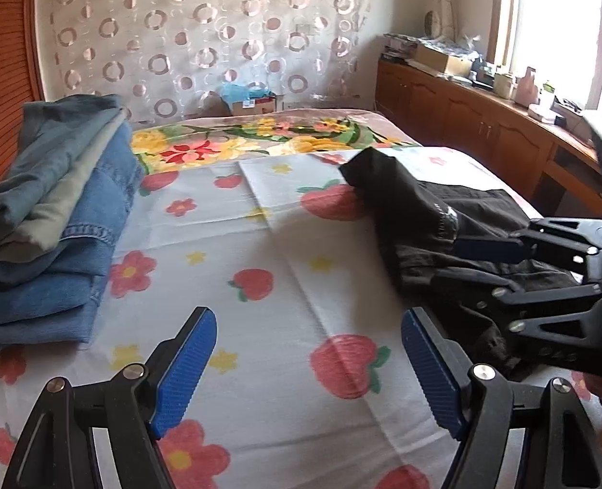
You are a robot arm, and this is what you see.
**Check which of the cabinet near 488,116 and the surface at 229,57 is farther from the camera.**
the surface at 229,57

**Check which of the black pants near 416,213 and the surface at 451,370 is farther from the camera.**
the black pants near 416,213

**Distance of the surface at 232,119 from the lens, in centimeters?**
136.9 cm

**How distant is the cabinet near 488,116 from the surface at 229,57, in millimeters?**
1674 mm

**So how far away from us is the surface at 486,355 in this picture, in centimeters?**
18.0 cm

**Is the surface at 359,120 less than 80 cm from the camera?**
no

